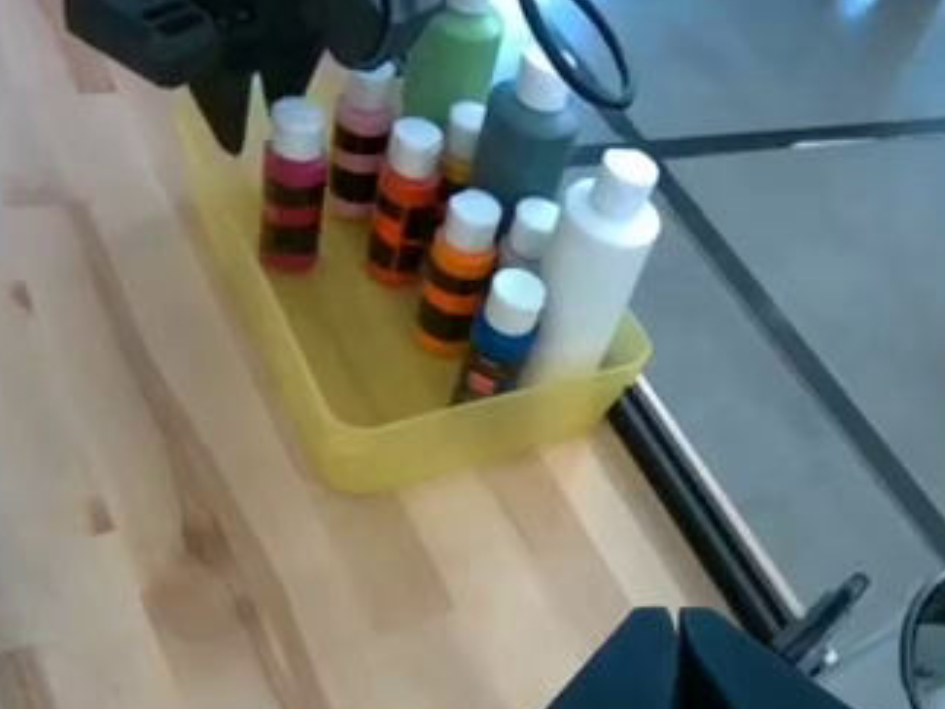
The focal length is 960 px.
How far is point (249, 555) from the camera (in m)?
0.451
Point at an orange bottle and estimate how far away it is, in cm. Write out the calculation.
Location: (406, 214)
Edges: (390, 285), (426, 119)
Size in pixels = sqrt((426 - 390)**2 + (285 - 119)**2) = 170 px
Real size ~ 10.2 cm
Distance from the camera = focal length * real size / size in pixels = 960 * 10.2 / 170 = 57.6 cm
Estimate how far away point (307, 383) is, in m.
0.441
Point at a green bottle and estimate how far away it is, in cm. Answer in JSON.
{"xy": [456, 48], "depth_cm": 52.1}
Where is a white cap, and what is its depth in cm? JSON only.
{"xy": [471, 229], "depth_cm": 49.0}
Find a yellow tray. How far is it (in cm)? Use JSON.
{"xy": [366, 386], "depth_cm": 53.0}
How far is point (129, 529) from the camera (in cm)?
44.1
